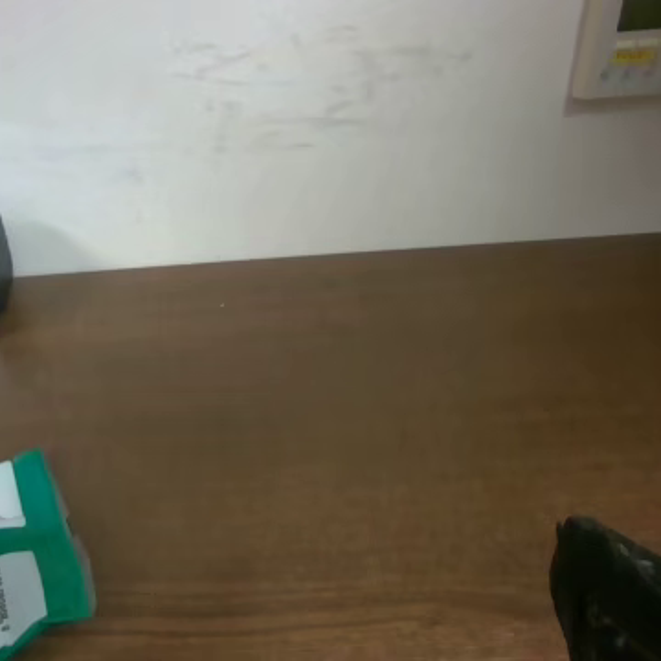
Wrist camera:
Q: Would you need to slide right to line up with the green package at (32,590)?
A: No.
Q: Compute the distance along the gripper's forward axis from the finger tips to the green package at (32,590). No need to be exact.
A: Roughly 13cm.
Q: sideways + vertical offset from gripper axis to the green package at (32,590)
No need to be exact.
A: Left: 10cm / down: 15cm.
